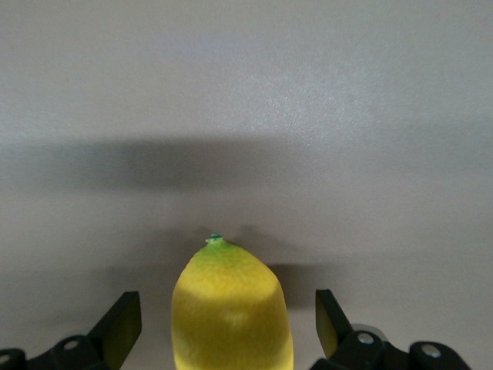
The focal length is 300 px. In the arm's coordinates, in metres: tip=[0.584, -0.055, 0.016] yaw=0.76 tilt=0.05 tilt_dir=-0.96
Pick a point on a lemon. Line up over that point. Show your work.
Lemon: at (231, 308)
Where the gripper would land: (228, 294)
Error right in the image ≈ 0.004 m
Error up in the image ≈ 0.011 m, ignoring height (the point only appears below the landing spot because of the viewpoint)
Image right, in the arm's axes = (cos(yaw), sin(yaw)) = (cos(0.76), sin(0.76)) = (0.725, 0.689)
Image up, in the arm's axes = (-sin(yaw), cos(yaw)) = (-0.689, 0.725)
Move = error right * image right + error up * image up = 0.004 * (0.725, 0.689) + 0.011 * (-0.689, 0.725) = (-0.005, 0.011) m
New position = tip + move = (0.584, -0.055) + (-0.005, 0.011) = (0.579, -0.044) m
Length of the move = sqrt((-0.005)^2 + 0.011^2) = 0.012 m
Already lined up (within 0.02 m)? 0.012 < 0.02, so yes
